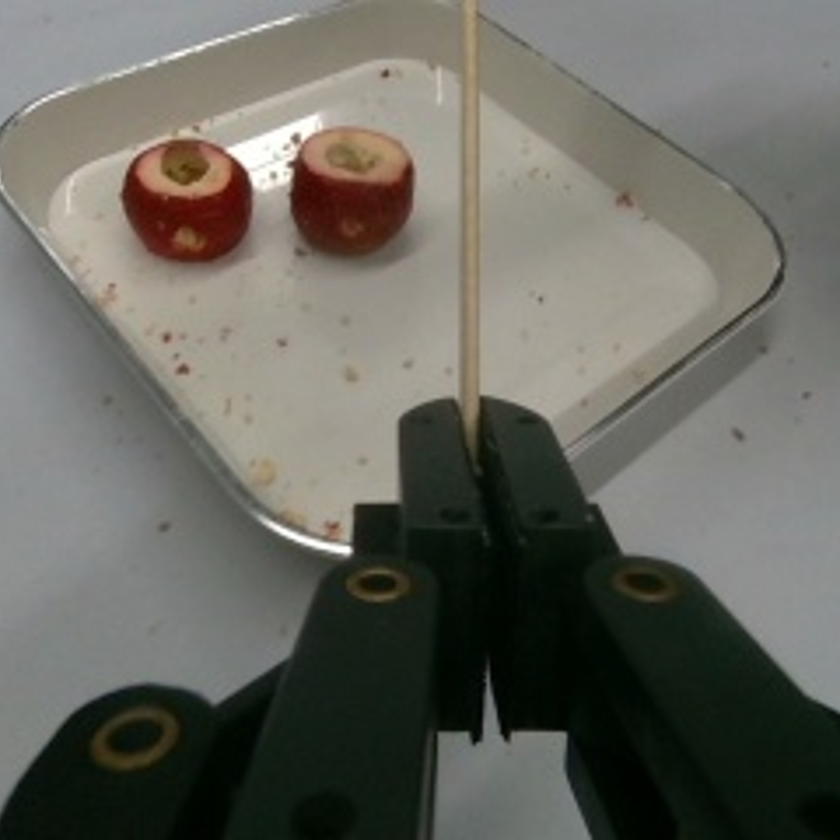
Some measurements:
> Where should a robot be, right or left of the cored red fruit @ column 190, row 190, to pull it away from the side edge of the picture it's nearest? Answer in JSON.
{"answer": "right"}
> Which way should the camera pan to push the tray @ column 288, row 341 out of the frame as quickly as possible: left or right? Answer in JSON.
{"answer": "right"}
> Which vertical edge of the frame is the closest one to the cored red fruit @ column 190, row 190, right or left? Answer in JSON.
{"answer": "left"}
